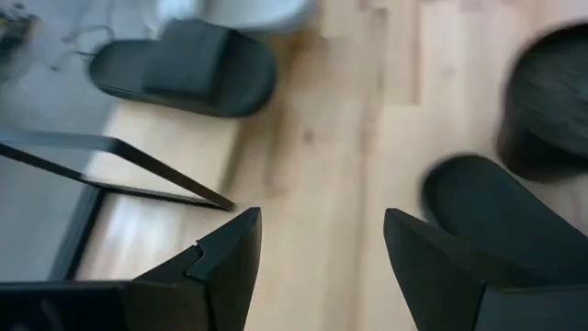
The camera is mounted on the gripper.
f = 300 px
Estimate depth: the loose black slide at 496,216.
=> 272 millimetres
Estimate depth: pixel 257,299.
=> 323 millimetres
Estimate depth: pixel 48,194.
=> 1665 millimetres
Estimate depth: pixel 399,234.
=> 92 millimetres
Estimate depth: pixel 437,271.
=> 72 millimetres
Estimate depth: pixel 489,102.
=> 337 millimetres
